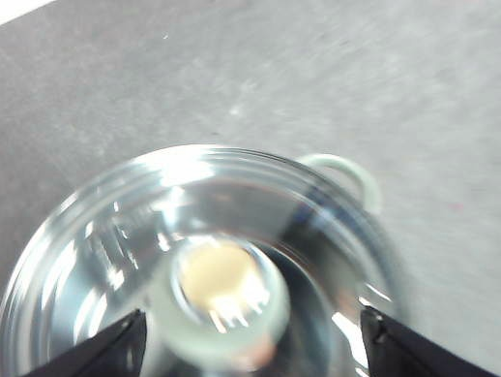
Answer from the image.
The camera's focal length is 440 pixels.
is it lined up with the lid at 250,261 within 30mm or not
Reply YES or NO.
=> YES
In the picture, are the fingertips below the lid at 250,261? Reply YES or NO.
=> YES
